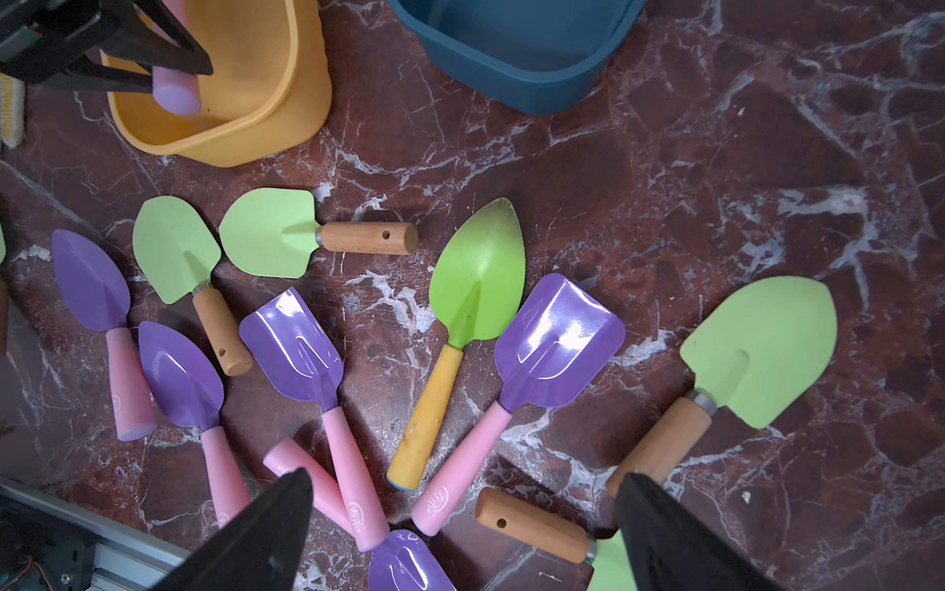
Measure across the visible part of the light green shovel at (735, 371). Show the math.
Actual size: about 19.3 cm
Edge pixels: (608, 490), (826, 288)
Size in pixels = sqrt((826 - 608)^2 + (490 - 288)^2) = 297 px
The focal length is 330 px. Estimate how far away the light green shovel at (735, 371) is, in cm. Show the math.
Depth = focal length * actual size / size in pixels = 330 * 19.3 / 297 = 21.4 cm
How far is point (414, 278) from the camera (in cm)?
27.8
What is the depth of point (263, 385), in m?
0.305
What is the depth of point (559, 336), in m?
0.241
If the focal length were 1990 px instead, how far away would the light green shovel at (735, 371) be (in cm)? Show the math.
Depth = focal length * actual size / size in pixels = 1990 * 19.3 / 297 = 129.3 cm
